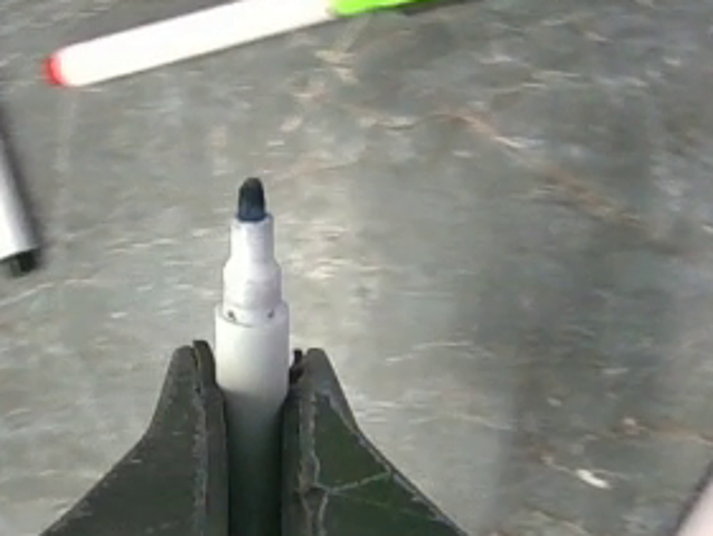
Q: Am I right that the spot at pixel (105, 196) is closer to the camera than the spot at pixel (660, 514), or not?
Options: No | Yes
A: No
Q: Am I right that the spot at pixel (605, 410) is closer to the camera than the spot at pixel (186, 473), or not?
Options: Yes | No
A: No
Q: Am I right that the spot at pixel (166, 128) is closer to the camera than the spot at pixel (267, 402), or not?
Options: Yes | No
A: No
Q: If you measured straight from the spot at pixel (605, 410) to the spot at pixel (166, 128) with a ruler, what would you get?
Options: 16.7 centimetres | 11.5 centimetres
A: 11.5 centimetres
Q: More than 30 centimetres between the camera and the spot at pixel (485, 311)?
Options: No | Yes
A: No
Q: Compute the norm of the vector from the spot at pixel (186, 473) to the spot at pixel (485, 311).
Options: 12.3 centimetres | 3.5 centimetres | 8.1 centimetres | 5.4 centimetres
A: 12.3 centimetres
